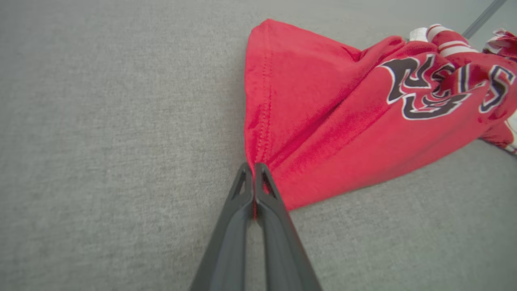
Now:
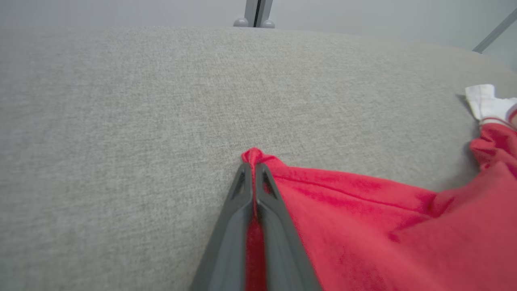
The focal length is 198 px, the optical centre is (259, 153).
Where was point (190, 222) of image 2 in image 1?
[209, 57]
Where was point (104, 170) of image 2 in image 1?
[165, 36]
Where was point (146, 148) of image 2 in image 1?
[186, 32]
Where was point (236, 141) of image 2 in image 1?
[235, 35]
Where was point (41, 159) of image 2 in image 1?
[133, 30]
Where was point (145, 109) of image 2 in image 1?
[184, 19]
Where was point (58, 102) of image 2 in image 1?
[137, 13]
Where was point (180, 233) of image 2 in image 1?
[204, 59]
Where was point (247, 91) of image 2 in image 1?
[244, 18]
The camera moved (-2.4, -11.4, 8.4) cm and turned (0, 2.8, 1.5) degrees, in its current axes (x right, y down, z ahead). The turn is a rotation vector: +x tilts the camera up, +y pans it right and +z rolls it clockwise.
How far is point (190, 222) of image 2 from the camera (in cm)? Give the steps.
In image 1: (209, 57)
Lens distortion: small
Without the rotation = (209, 57) rotated by (0, -2.8, -1.5) degrees = (196, 57)
Disparity in y = 57 - 222 = -165 px
Pixels from centre = 57 - 153 = -96 px
Depth = (focal length * move down - pixels from centre * move ahead) / disparity = (198 * (-11.4) - (-96) * 8.4) / (-165) = (-2257.2 - (-806.4)) / (-165) = -1450.8 / (-165) = 8.8 cm
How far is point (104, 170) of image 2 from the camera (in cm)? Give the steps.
In image 1: (165, 36)
Lens distortion: small
Without the rotation = (165, 36) rotated by (0, -2.8, -1.5) degrees = (150, 36)
Disparity in y = 36 - 170 = -134 px
Pixels from centre = 36 - 153 = -117 px
Depth = (focal length * move down - pixels from centre * move ahead) / disparity = (198 * (-11.4) - (-117) * 8.4) / (-134) = (-2257.2 - (-982.8)) / (-134) = -1274.4 / (-134) = 9.5 cm
